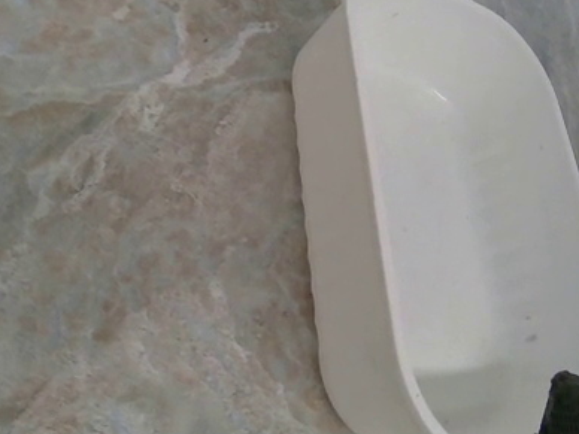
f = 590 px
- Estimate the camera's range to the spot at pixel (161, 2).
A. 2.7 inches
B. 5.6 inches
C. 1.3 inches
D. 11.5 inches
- D
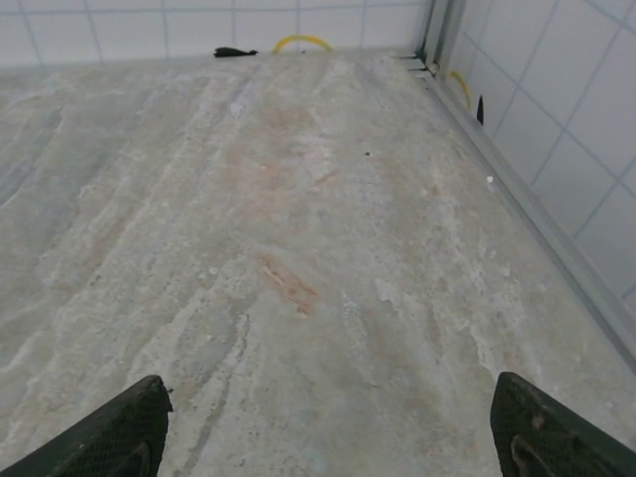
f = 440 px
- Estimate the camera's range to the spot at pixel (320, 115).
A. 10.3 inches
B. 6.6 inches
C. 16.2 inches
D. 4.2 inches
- C
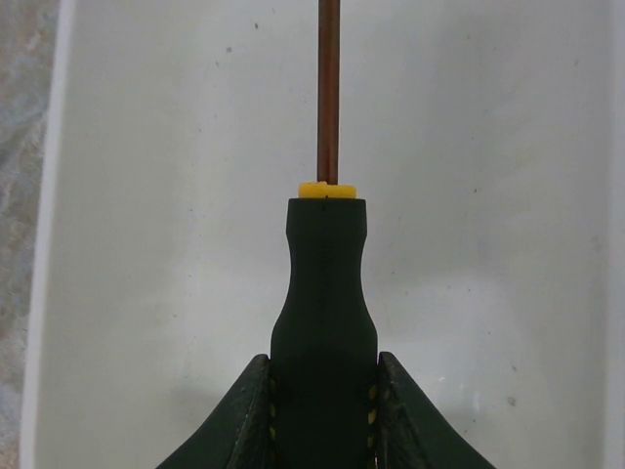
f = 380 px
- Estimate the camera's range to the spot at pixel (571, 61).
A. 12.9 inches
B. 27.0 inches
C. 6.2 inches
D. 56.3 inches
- C
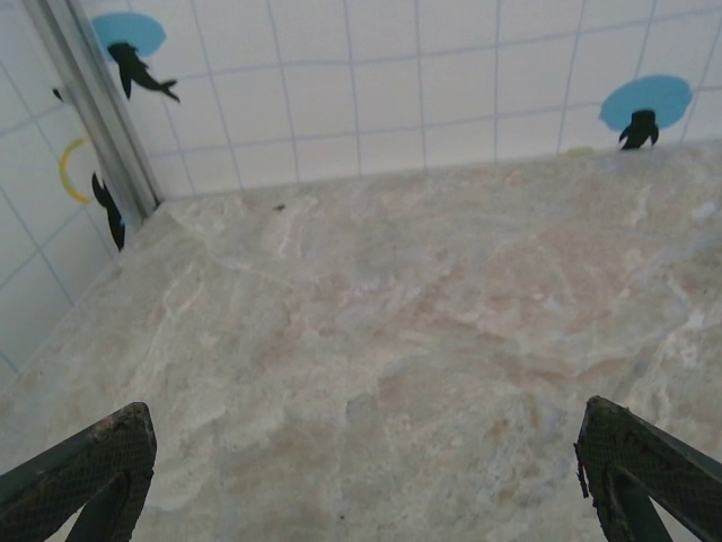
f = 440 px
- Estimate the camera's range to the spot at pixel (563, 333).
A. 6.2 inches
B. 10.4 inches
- B
